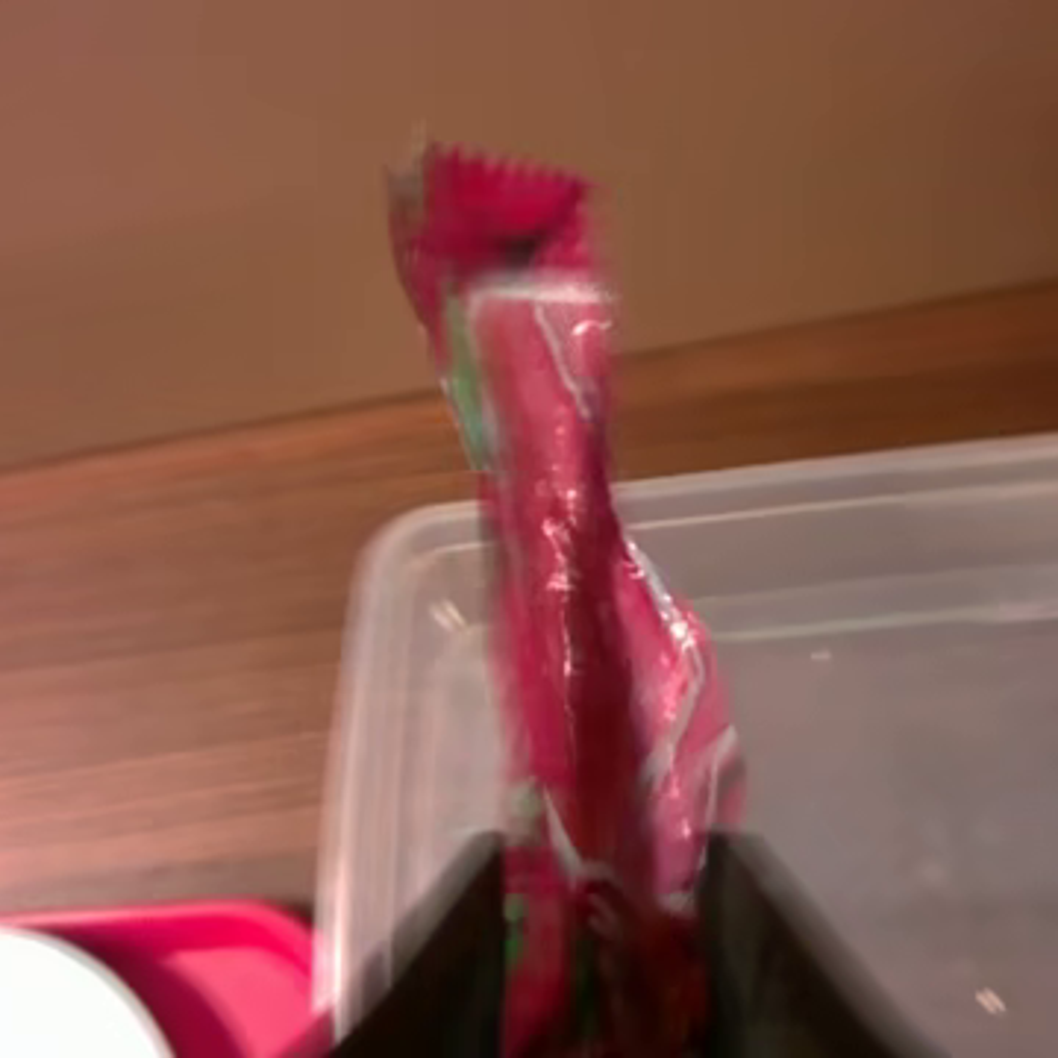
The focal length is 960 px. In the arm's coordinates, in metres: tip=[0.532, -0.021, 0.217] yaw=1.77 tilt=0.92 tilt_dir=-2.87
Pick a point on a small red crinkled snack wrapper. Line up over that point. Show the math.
Small red crinkled snack wrapper: pixel (618, 736)
Spot straight below the gripper: (611, 876)
Gap right in the picture ≈ 0.001 m
Gap up in the picture ≈ 0.011 m
Picture right, in the arm's axes = (cos(yaw), sin(yaw)) = (cos(1.77), sin(1.77)) = (-0.198, 0.980)
Picture up, in the arm's axes = (-sin(yaw), cos(yaw)) = (-0.980, -0.198)
Move = gap right × picture right + gap up × picture up = 0.001 × (-0.198, 0.980) + 0.011 × (-0.980, -0.198) = (-0.011, -0.001) m
Goal = tip + move = (0.532, -0.021) + (-0.011, -0.001) = (0.521, -0.022) m
Length of the move = √((-0.011)² + (-0.001)²) = 0.011 m
Lined up already (within 0.02 m)? 0.011 < 0.02, so yes
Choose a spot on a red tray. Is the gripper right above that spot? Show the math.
Red tray: pixel (216, 959)
Spot straight below the gripper: (611, 876)
Gap right in the picture ≈ -0.150 m
Gap up in the picture ≈ 0.004 m
Picture right, in the arm's axes = (cos(yaw), sin(yaw)) = (cos(1.77), sin(1.77)) = (-0.198, 0.980)
Picture up, in the arm's axes = (-sin(yaw), cos(yaw)) = (-0.980, -0.198)
Move = gap right × picture right + gap up × picture up = -0.150 × (-0.198, 0.980) + 0.004 × (-0.980, -0.198) = (0.026, -0.148) m
Goal = tip + move = (0.532, -0.021) + (0.026, -0.148) = (0.558, -0.169) m
Length of the move = √(0.026² + (-0.148)²) = 0.150 m
Lined up (within 0.02 m)? 0.150 ≥ 0.02, so no
